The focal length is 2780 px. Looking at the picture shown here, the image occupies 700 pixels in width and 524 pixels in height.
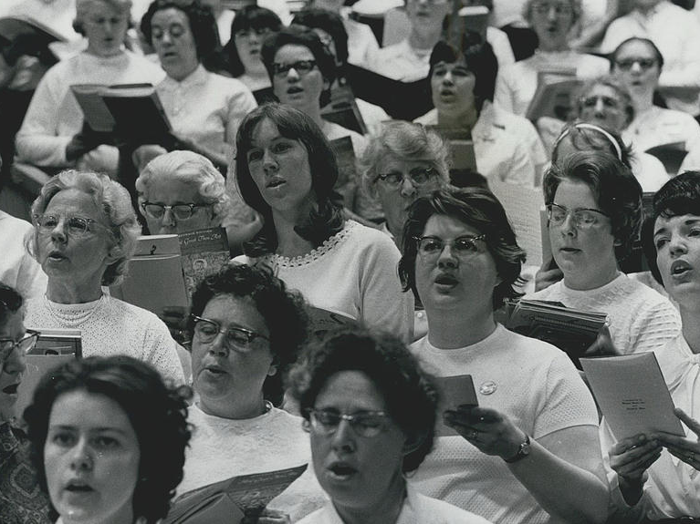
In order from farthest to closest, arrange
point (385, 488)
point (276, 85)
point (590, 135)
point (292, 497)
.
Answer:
point (276, 85), point (590, 135), point (292, 497), point (385, 488)

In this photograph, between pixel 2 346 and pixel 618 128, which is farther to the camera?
pixel 618 128

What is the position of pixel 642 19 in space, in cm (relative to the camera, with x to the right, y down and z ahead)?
(147, -122, 1393)

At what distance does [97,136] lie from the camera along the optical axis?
10024mm

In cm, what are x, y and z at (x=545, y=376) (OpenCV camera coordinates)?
(41, 24, 586)

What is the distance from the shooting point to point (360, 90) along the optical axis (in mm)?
11245

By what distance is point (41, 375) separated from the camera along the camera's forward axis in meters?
6.06

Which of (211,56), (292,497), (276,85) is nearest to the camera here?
(292,497)

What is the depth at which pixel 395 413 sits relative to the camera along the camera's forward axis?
4935 mm

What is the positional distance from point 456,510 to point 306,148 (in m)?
2.58

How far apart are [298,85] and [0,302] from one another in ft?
13.0

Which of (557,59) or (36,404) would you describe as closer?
(36,404)

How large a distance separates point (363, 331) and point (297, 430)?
99cm

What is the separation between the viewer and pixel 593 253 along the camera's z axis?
23.7ft

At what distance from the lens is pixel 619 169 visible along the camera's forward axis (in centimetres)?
732

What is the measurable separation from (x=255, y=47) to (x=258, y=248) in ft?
14.9

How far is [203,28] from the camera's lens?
1116cm

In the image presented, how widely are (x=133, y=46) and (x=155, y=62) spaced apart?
66cm

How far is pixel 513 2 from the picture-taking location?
1389 centimetres

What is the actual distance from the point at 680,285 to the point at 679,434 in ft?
2.47

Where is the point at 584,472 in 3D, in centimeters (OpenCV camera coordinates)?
(48, 43, 564)

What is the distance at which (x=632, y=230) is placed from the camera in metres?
7.40

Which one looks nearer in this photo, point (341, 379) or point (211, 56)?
point (341, 379)
